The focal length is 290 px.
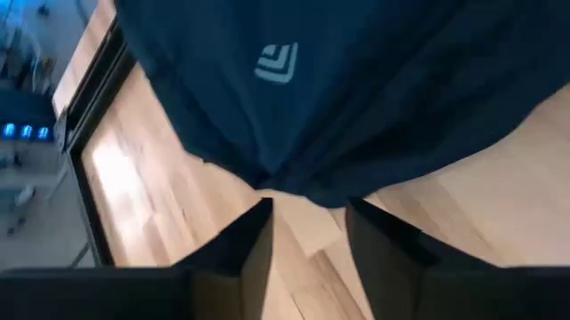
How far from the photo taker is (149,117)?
41.0cm

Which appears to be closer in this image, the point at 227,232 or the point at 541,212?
the point at 227,232

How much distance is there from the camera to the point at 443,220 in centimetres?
20.7

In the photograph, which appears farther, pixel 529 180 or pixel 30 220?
pixel 30 220

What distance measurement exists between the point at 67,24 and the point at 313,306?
3571 millimetres

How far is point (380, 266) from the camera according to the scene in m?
0.077

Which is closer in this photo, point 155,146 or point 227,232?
point 227,232

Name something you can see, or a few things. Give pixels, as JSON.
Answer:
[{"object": "small white logo", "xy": [277, 61]}]

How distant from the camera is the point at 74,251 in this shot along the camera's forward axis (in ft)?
8.261

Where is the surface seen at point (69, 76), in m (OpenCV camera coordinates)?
(-0.423, -0.169, 0.555)

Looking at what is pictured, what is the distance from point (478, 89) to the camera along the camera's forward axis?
161mm

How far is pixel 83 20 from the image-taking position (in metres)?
2.556

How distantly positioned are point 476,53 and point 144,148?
0.405 m

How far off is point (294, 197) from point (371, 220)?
0.196 metres

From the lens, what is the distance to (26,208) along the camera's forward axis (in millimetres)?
3102

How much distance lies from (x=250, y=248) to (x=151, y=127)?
0.394 m

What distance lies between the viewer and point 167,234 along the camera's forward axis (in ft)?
1.241

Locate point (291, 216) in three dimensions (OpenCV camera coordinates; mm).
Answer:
(4, 52, 277)
